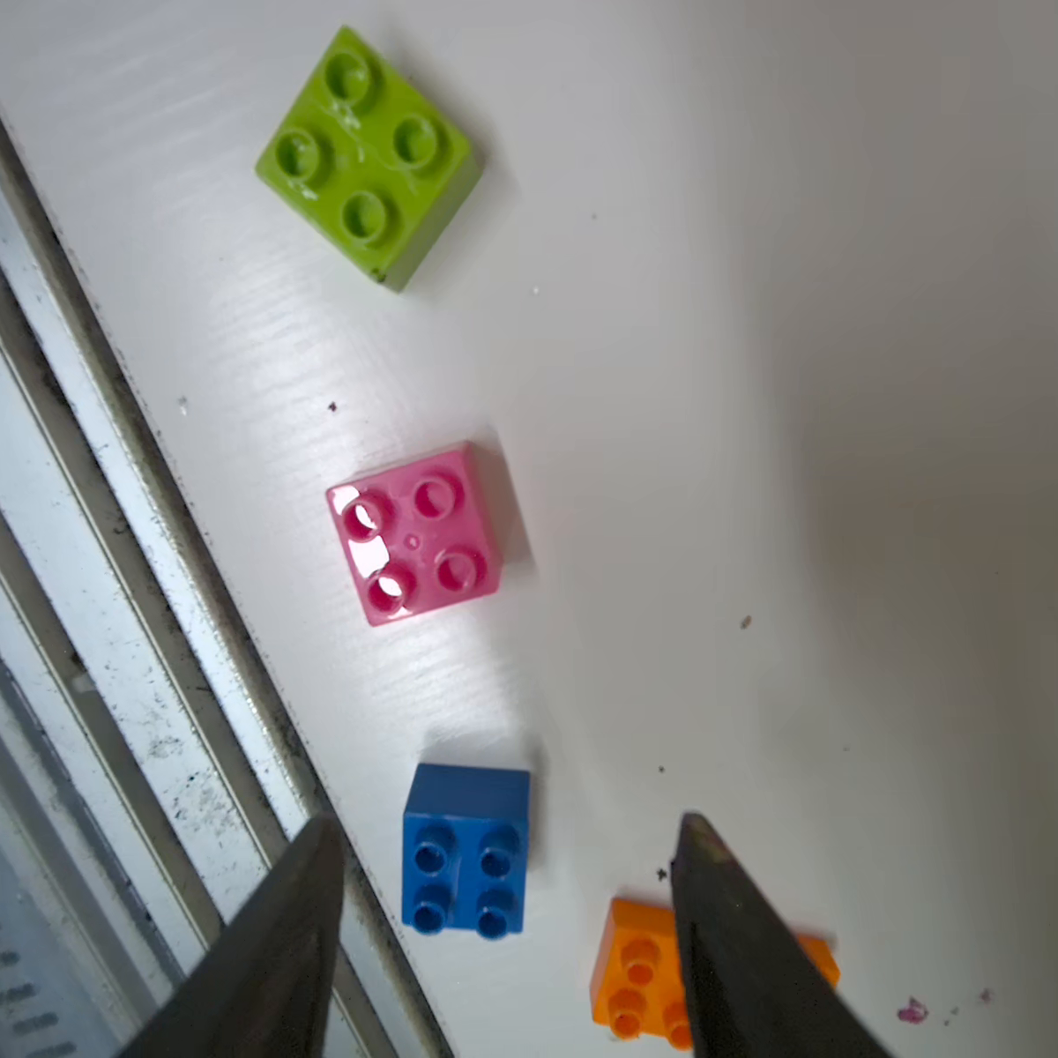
<question>How far from the pink square brick at (411, 519) is the blue brick at (469, 806) (mm)? Answer in a sentence.</question>
<answer>The blue brick at (469, 806) and the pink square brick at (411, 519) are 72 millimetres apart.</answer>
<question>The blue brick at (469, 806): how wide (mm)? Answer in a sentence.</question>
<answer>For the blue brick at (469, 806), the width is 31 millimetres.</answer>
<question>How broad is the pink square brick at (411, 519) (mm)? Answer in a sentence.</question>
<answer>The physical width of the pink square brick at (411, 519) comes out to 34 millimetres.</answer>
